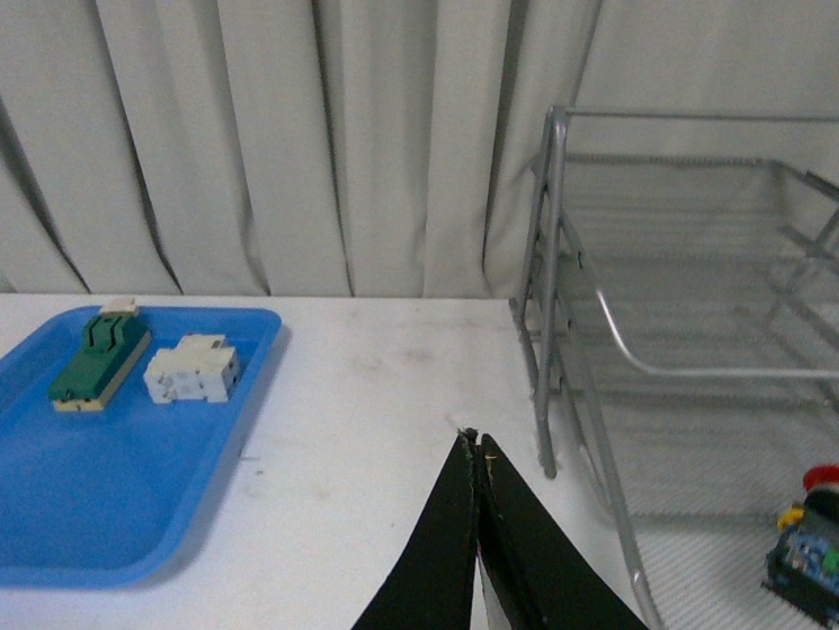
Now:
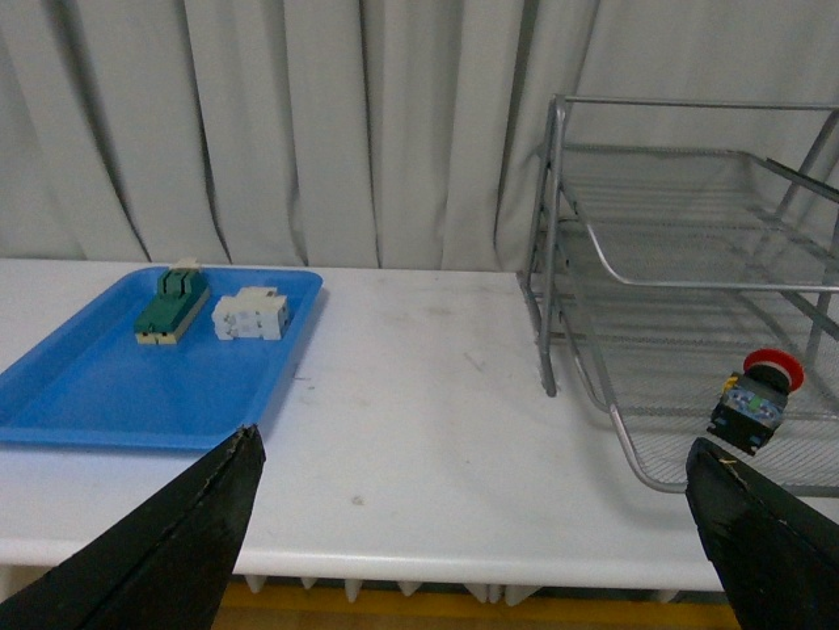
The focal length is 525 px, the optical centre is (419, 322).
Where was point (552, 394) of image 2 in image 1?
[551, 475]
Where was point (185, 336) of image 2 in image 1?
[115, 399]
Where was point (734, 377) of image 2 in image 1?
[797, 510]
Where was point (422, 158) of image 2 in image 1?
[395, 174]
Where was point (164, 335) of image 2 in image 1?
[87, 401]
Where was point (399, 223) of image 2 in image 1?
[371, 249]
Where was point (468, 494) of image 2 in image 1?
out of view
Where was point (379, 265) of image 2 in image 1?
[351, 293]
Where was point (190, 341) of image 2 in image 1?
[120, 405]
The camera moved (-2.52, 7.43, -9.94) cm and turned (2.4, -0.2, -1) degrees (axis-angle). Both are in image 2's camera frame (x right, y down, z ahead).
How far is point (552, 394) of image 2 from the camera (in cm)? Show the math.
In image 1: (551, 475)
Lens distortion: small
With the camera's turn undone = (551, 475) rotated by (-2.4, 0.2, 1) degrees = (552, 502)
Disparity in y = 502 - 394 = 108 px
Pixels from centre = 502 - 322 = 180 px
Depth = (focal length × move down - pixels from centre × move ahead) / disparity = (525 × 7.43 - 180 × (-9.94)) / 108 = (3900.75 - (-1789.2)) / 108 = 5689.95 / 108 = 52.7 cm
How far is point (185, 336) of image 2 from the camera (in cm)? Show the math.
In image 1: (115, 399)
Lens distortion: small
With the camera's turn undone = (115, 399) rotated by (-2.4, 0.2, 1) degrees = (114, 416)
Disparity in y = 416 - 336 = 80 px
Pixels from centre = 416 - 322 = 94 px
Depth = (focal length × move down - pixels from centre × move ahead) / disparity = (525 × 7.43 - 94 × (-9.94)) / 80 = (3900.75 - (-934.36)) / 80 = 4835.11 / 80 = 60.4 cm
